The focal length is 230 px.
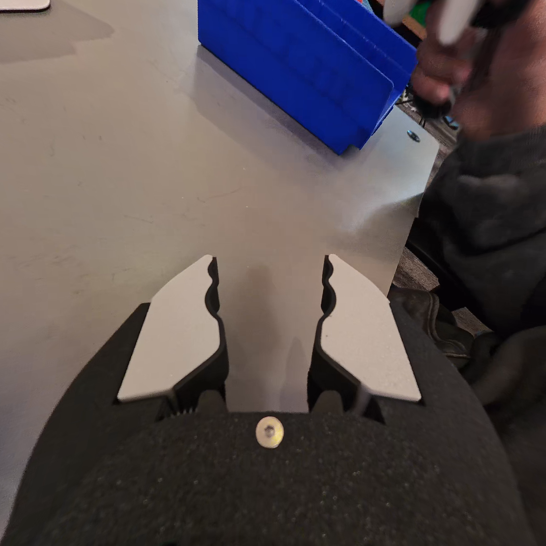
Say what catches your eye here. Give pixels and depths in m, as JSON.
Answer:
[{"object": "wide grey tabletop", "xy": [147, 177], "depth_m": 0.209}]

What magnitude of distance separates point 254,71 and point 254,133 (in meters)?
0.110

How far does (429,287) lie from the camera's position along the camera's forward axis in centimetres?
138.3

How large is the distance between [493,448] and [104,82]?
1.230ft

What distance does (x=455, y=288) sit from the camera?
368 millimetres

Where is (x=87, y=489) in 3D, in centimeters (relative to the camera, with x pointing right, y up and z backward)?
(-3.4, -3.9, -4.1)

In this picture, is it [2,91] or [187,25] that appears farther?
[187,25]

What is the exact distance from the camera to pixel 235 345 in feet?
0.571

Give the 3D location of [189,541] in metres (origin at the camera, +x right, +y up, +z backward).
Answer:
(-0.013, -0.043, -0.036)

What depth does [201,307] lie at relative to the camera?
8.7cm

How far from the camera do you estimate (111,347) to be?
7.2 cm

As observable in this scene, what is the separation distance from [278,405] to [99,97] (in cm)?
32.7

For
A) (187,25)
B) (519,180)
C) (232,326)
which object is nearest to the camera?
(232,326)

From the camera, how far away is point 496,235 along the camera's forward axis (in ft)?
0.888

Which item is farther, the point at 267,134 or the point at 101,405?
the point at 267,134

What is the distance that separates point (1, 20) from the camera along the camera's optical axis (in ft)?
0.730

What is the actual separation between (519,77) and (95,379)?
34.4 cm

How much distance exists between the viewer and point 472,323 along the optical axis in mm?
949
